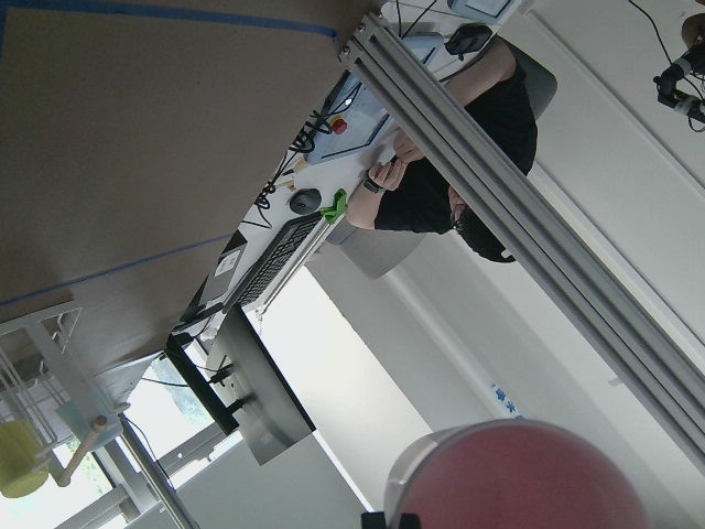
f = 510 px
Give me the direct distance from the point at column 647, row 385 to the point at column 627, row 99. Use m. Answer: approx. 1.988 meters
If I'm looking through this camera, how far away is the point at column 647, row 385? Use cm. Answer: approx. 52.3 centimeters
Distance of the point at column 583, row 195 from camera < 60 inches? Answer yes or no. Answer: no
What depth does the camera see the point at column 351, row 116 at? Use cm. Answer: approx. 97.7 centimeters
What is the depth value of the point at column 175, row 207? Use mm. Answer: approx. 672 millimeters
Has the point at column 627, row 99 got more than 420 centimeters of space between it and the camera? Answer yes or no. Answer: no
